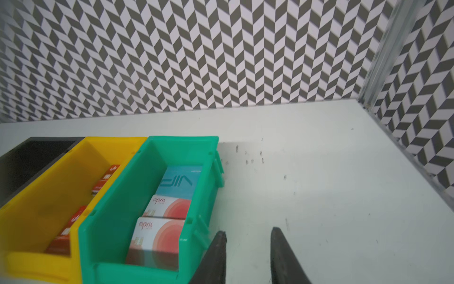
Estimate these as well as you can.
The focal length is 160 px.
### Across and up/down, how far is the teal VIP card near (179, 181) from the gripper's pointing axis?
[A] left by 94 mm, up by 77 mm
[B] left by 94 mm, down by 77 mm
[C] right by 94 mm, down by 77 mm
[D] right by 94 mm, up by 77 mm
[B]

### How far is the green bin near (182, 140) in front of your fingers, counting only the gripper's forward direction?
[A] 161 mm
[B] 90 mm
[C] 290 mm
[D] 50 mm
[A]

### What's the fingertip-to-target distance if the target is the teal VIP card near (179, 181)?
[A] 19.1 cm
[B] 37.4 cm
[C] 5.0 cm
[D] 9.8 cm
[A]

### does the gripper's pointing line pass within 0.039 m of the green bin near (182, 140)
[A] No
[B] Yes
[A]

